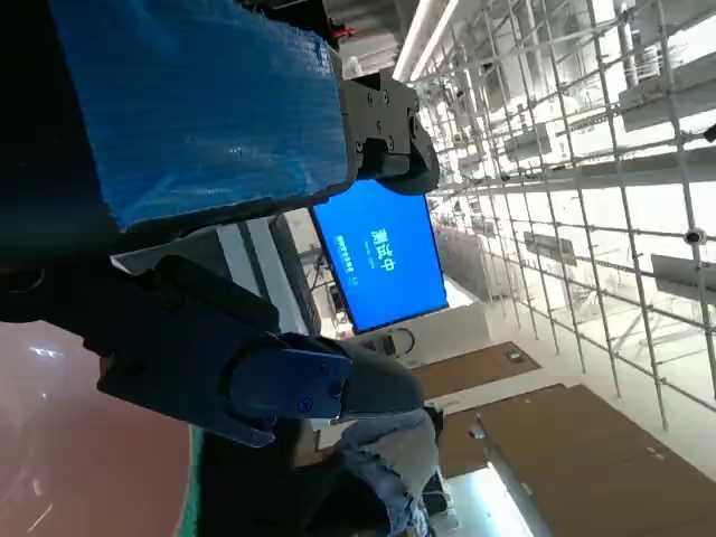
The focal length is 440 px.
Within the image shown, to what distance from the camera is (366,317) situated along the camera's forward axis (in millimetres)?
1596

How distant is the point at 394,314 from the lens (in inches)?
63.48

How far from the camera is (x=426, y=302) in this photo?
5.337ft
